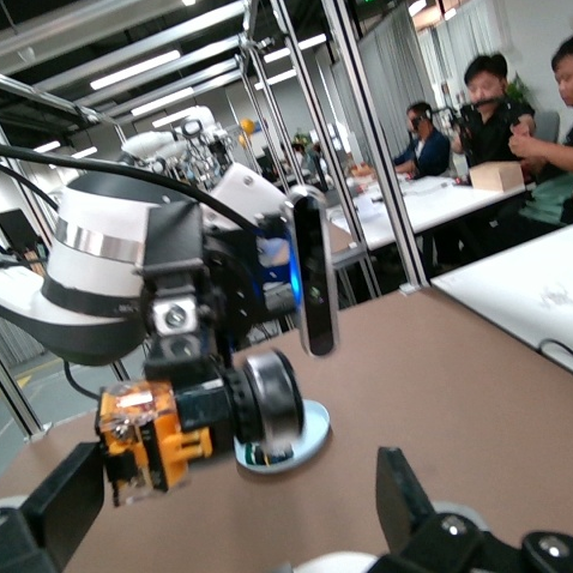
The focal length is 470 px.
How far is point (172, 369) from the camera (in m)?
0.235
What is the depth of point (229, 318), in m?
0.317
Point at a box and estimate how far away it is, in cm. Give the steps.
Position in the image: (496, 176)
Edges: (470, 176), (523, 176)
Size in the image = 523 − 470 = 53 px
Actual size ≈ 24.2 cm
Distance = focal length × actual size ÷ size in the image = 470 × 24.2 ÷ 53 = 214.6 cm
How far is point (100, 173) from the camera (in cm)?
31.0
